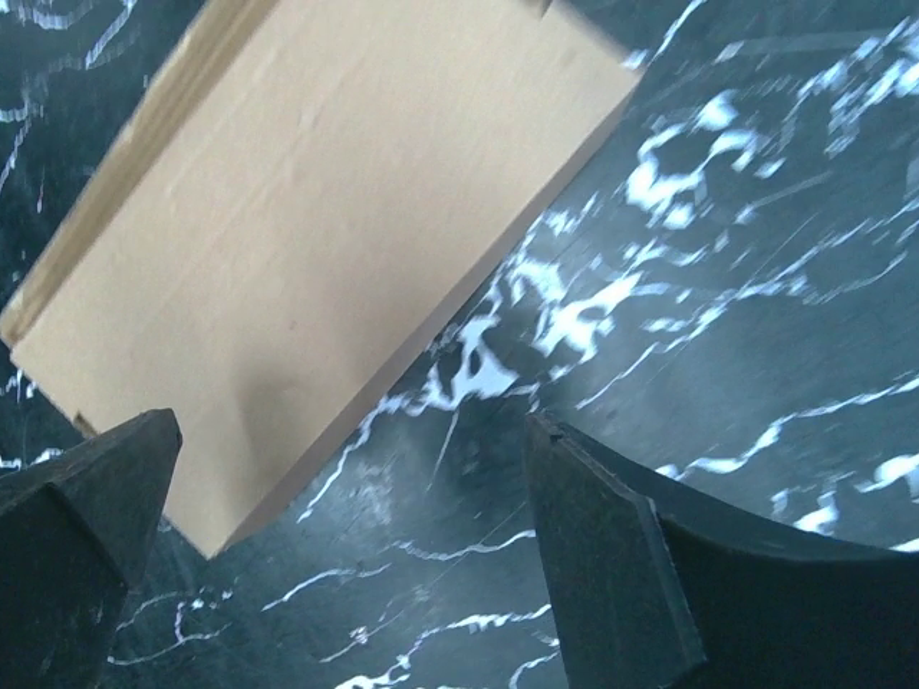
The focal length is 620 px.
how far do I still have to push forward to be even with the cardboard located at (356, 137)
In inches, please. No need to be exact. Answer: 3in.
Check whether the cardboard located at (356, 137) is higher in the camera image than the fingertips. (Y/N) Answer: Y.
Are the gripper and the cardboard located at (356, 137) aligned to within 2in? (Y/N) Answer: Y.
